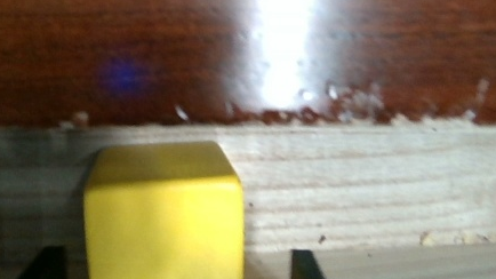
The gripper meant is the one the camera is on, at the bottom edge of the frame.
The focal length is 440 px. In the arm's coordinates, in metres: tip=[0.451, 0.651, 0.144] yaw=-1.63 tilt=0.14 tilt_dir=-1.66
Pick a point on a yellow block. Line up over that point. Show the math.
Yellow block: pixel (165, 233)
Spot straight below the gripper: (181, 265)
Gap right in the picture ≈ -0.007 m
Gap up in the picture ≈ 0.024 m
Picture right, in the arm's axes = (cos(yaw), sin(yaw)) = (cos(-1.63), sin(-1.63)) = (-0.059, -0.998)
Picture up, in the arm's axes = (-sin(yaw), cos(yaw)) = (0.998, -0.059)
Move = gap right · picture right + gap up · picture up = -0.007 · (-0.059, -0.998) + 0.024 · (0.998, -0.059) = (0.024, 0.006) m
Target = tip + move = (0.451, 0.651) + (0.024, 0.006) = (0.475, 0.657) m
Length of the move = √(0.024² + 0.006²) = 0.025 m
Lined up to begin with (within 0.02 m)? 0.025 ≥ 0.02, so no
